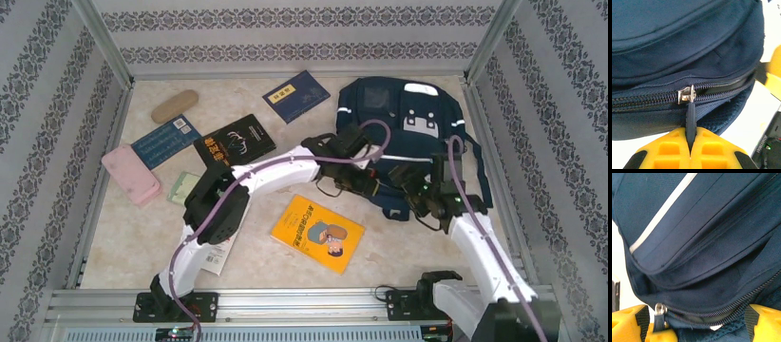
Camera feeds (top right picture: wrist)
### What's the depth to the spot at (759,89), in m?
0.291 metres

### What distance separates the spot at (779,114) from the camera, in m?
0.339 metres

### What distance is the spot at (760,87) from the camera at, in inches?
11.5 inches

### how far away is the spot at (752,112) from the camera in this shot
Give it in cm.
28.1 centimetres

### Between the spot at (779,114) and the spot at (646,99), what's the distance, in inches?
13.8 inches

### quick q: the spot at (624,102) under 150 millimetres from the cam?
yes

